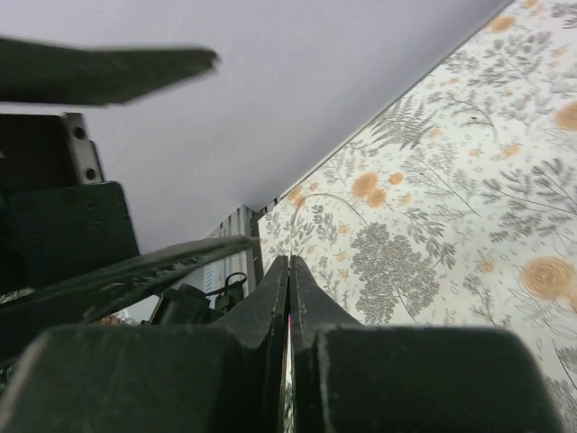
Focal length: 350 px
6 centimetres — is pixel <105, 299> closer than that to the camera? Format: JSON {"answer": false}
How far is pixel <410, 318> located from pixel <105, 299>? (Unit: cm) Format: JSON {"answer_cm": 33.4}
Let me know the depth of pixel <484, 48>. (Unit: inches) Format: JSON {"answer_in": 20.0}
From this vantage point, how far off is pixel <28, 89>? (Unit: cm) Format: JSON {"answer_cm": 11.2}
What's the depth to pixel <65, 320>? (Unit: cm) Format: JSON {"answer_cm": 11.9}
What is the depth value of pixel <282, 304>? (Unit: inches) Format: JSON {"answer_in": 3.6}
